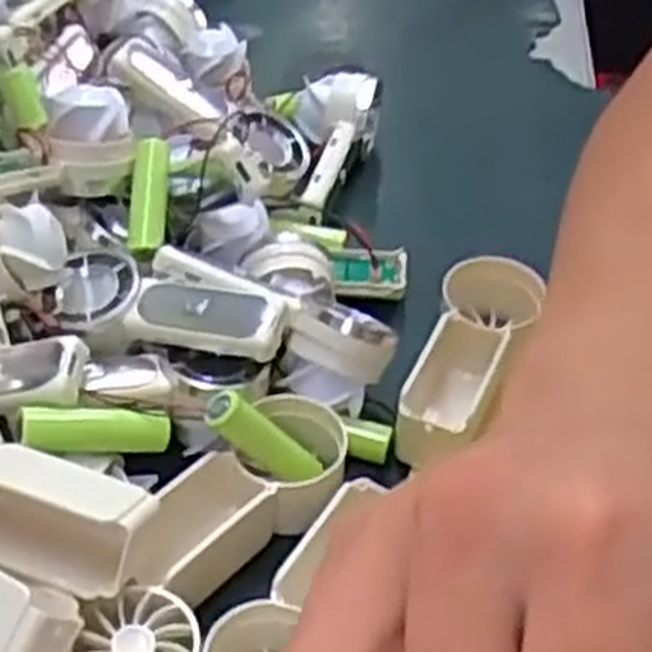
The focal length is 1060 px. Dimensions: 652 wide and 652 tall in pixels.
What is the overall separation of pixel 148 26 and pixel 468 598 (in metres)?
0.426

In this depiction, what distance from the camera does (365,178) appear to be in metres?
0.522

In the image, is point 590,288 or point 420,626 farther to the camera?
point 590,288

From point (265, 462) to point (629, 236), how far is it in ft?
0.459

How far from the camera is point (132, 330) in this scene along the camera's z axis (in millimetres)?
376

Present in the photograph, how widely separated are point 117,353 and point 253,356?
0.167 feet

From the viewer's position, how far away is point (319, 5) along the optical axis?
0.629 m

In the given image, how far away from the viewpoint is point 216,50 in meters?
0.524

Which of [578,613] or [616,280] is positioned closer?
[578,613]

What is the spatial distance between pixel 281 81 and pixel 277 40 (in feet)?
0.080

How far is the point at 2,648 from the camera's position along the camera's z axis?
0.268 meters

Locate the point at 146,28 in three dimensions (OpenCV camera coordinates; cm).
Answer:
(-9.0, -14.8, 54.3)

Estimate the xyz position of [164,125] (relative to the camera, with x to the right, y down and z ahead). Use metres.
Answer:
(-0.071, -0.087, 0.470)

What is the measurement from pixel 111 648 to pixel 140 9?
1.140 ft

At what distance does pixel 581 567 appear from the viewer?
0.171 meters

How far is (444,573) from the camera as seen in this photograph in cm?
18.3

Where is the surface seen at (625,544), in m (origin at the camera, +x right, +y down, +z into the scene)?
(0.049, 0.036, 0.172)

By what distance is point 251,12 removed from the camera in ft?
1.995

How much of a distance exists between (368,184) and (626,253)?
240 millimetres

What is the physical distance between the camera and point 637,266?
0.289 m
